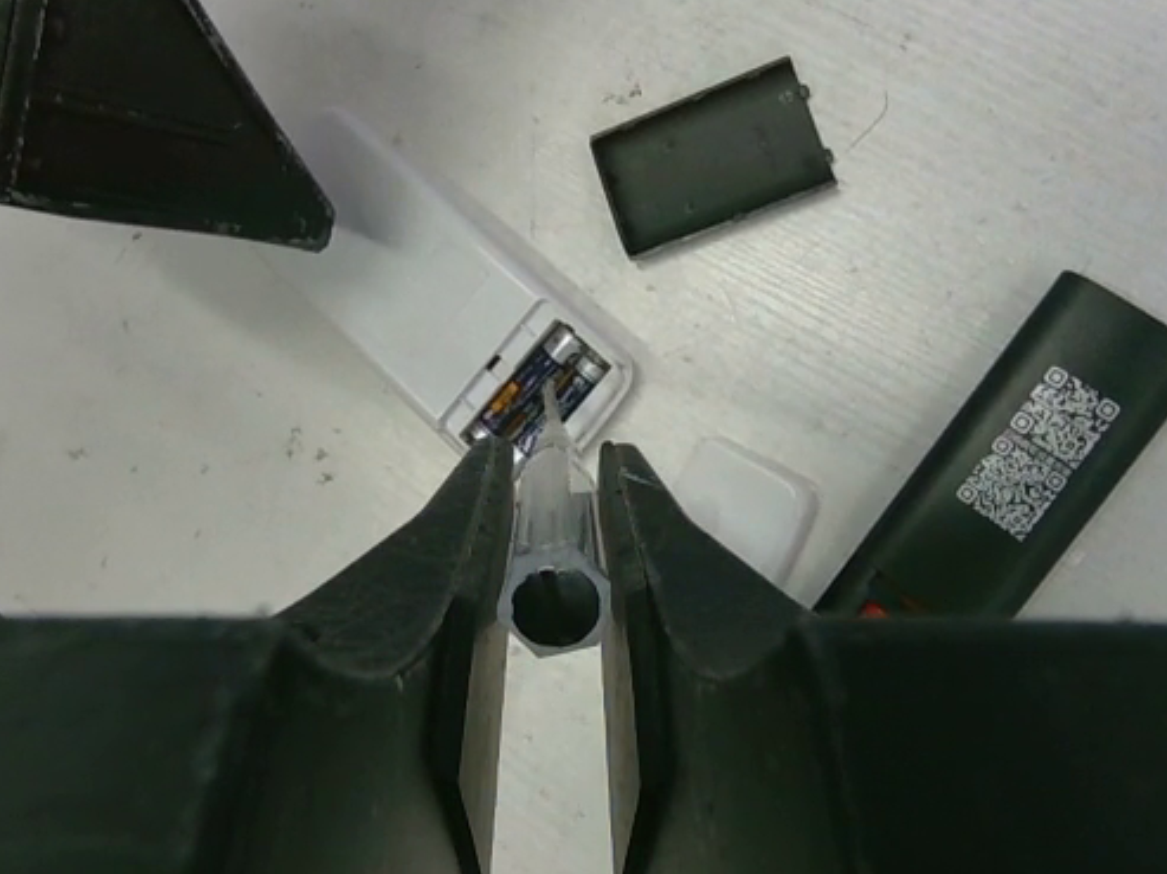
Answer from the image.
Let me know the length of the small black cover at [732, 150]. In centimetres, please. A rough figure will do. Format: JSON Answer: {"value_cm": 6}
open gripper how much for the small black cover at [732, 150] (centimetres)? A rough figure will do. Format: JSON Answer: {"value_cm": 4}
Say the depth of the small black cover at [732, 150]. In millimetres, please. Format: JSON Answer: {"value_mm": 264}
